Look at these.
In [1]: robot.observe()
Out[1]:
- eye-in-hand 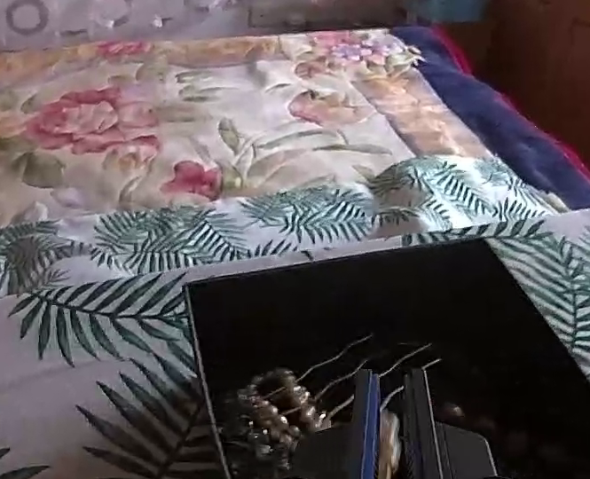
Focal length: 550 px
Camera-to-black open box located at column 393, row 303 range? 22.2 cm
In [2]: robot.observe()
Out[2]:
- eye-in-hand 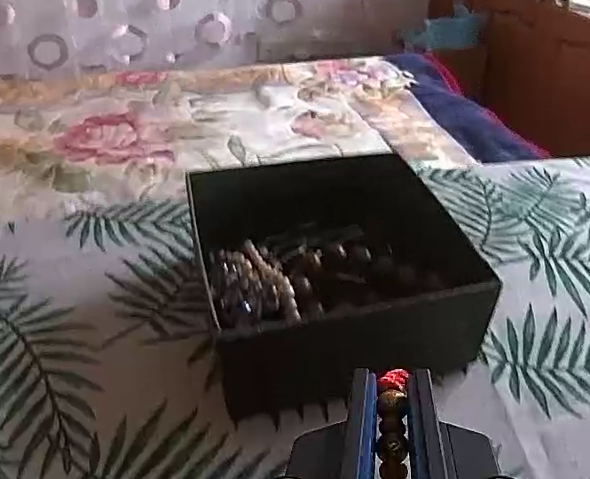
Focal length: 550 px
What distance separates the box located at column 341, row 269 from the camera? 27.6 cm
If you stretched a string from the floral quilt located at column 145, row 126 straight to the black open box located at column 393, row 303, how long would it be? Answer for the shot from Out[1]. 81.9 cm
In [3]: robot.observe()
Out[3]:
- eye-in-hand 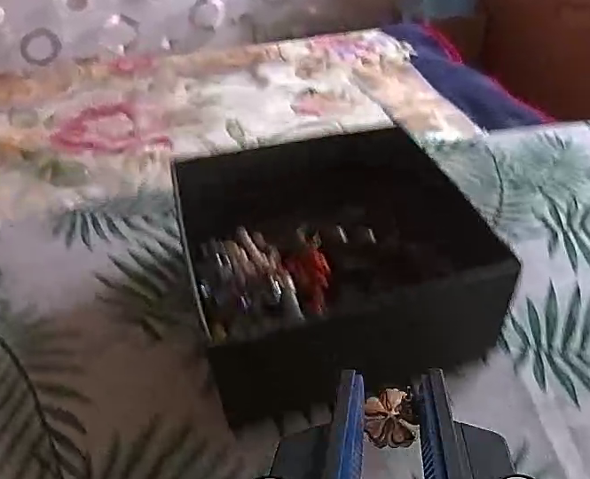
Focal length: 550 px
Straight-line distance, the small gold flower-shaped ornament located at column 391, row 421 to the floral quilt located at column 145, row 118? 106.8 cm
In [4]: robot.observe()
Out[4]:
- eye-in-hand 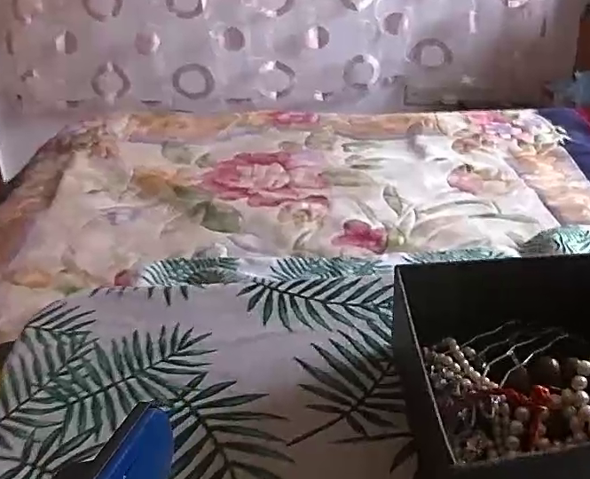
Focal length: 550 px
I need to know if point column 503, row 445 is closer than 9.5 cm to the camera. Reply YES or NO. NO
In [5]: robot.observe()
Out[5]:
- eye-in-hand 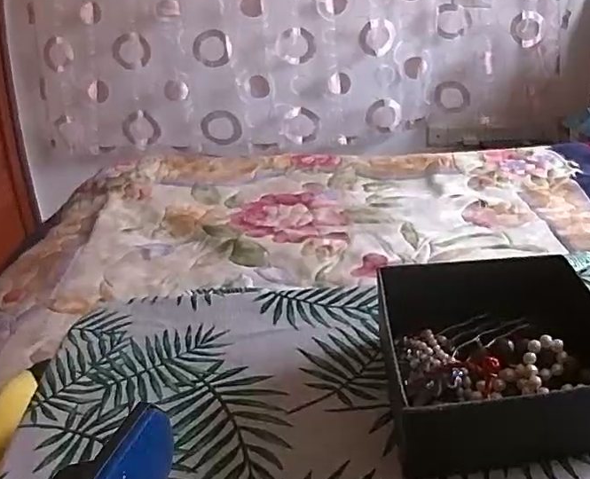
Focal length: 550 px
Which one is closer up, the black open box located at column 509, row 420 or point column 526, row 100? the black open box located at column 509, row 420
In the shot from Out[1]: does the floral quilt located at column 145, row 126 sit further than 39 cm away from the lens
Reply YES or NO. YES
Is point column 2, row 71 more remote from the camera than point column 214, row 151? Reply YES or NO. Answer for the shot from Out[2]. YES
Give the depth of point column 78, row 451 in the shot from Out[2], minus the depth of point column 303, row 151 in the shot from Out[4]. -103.8 cm
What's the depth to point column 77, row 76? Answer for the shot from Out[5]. 202.6 cm
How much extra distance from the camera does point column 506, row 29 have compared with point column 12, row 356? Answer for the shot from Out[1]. 145.4 cm
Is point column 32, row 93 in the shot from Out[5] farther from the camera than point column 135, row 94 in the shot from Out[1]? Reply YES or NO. YES
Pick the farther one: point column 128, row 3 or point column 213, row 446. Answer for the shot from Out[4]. point column 128, row 3
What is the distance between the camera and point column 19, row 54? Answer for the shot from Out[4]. 187.4 cm
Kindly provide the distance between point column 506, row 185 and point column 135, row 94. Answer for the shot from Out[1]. 73.4 cm
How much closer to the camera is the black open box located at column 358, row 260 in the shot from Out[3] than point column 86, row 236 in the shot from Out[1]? 41.8 cm
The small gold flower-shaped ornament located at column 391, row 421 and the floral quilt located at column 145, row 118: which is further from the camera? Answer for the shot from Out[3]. the floral quilt
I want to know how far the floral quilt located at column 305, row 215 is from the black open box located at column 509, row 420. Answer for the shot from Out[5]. 100.3 cm
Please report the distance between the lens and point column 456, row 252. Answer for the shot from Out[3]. 24.8 cm
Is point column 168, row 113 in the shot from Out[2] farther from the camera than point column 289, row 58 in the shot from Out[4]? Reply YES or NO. NO
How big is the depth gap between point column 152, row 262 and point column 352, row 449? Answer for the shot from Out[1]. 56.2 cm
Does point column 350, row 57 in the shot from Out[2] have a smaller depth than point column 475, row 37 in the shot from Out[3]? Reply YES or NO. NO
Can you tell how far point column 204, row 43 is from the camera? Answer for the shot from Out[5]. 199.0 cm
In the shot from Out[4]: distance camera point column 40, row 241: 86.5 cm
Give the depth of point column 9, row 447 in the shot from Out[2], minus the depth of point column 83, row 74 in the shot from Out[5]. -180.6 cm
